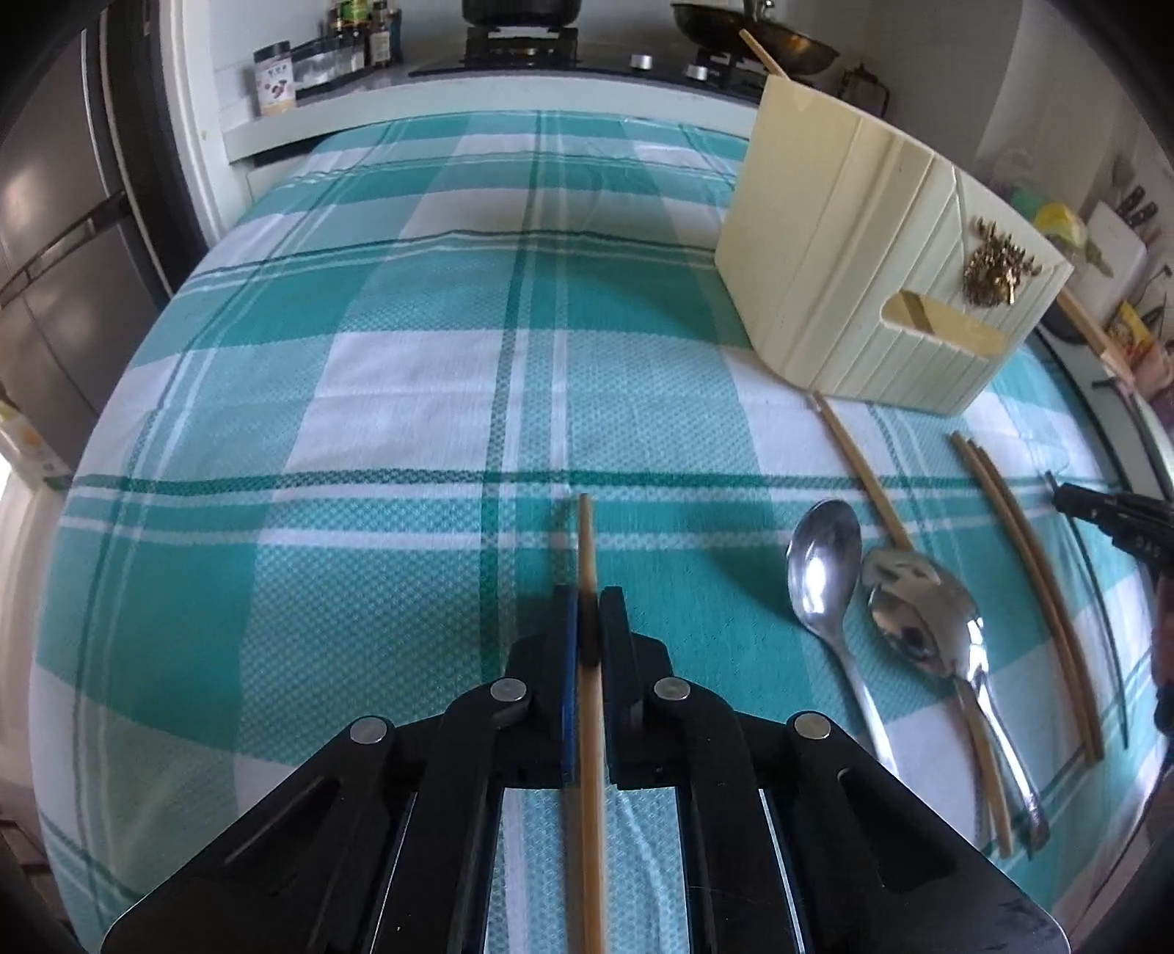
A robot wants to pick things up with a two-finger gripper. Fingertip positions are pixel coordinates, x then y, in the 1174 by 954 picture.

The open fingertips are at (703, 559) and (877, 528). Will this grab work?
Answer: Yes

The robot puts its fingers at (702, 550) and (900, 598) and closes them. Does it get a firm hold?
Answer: Yes

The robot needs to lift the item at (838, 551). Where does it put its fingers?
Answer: [[707, 573], [889, 556]]

